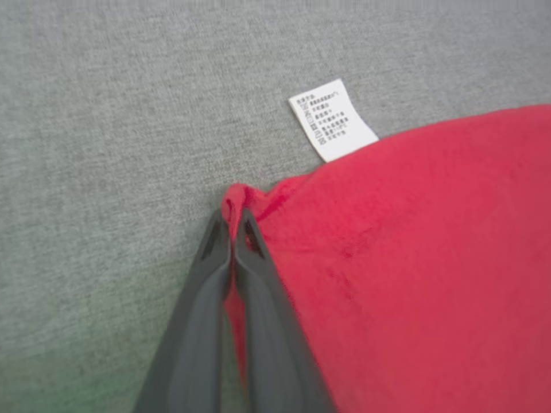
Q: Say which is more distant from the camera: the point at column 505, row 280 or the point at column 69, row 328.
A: The point at column 505, row 280
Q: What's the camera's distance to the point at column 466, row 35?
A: 14.8 centimetres
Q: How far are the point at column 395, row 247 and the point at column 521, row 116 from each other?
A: 10.1 centimetres
